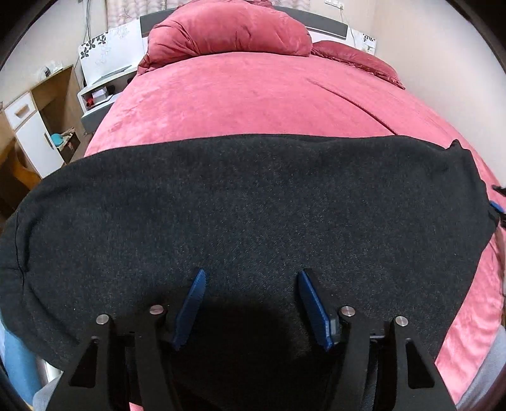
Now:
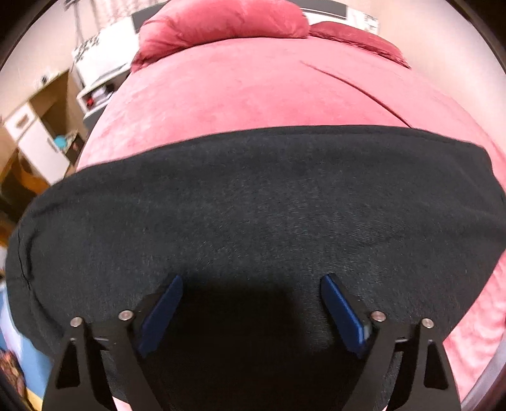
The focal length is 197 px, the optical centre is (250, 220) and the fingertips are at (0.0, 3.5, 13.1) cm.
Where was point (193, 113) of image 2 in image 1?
[213, 117]
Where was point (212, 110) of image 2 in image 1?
[233, 115]
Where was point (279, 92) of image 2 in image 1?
[293, 106]
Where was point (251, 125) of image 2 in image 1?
[271, 131]
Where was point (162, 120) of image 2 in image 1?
[180, 120]
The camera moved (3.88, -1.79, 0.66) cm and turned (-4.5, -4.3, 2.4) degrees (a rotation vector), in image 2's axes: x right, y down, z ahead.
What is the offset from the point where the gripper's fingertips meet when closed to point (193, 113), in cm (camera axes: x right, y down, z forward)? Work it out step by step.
Same point in image 1: (213, 117)
Lens distortion: too large to triangulate
Depth ≈ 23.8 cm
Right of the camera ≈ -8.1 cm
Down from the camera ≈ -14.9 cm
From the fingertips = (right, down, depth) - fingertips = (-8.1, -14.9, 23.8) - (0.0, 3.5, 13.1) = (-8.1, -18.4, 10.7) cm
Is that point where the fingertips would close? no
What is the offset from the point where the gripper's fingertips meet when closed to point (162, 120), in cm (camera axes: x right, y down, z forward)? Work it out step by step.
Same point in image 1: (180, 120)
Lens distortion: too large to triangulate
Depth ≈ 24.1 cm
Right of the camera ≈ -13.1 cm
Down from the camera ≈ -14.6 cm
From the fingertips = (right, down, depth) - fingertips = (-13.1, -14.6, 24.1) - (0.0, 3.5, 13.1) = (-13.1, -18.1, 11.0) cm
Is that point where the fingertips would close? no
